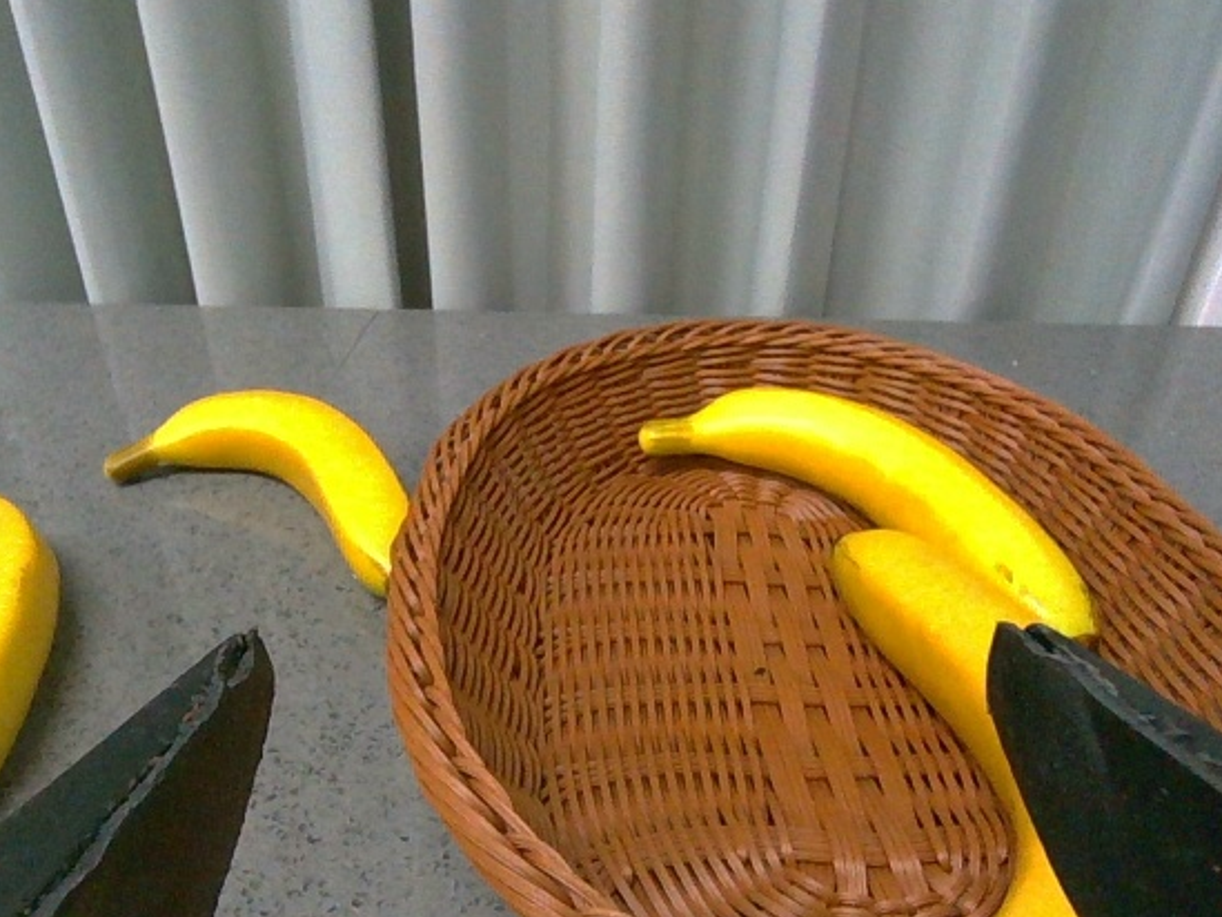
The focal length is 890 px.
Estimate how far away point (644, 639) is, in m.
0.31
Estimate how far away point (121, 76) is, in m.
0.59
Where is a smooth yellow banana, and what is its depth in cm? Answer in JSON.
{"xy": [844, 446], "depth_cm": 36.2}
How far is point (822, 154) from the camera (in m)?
0.57
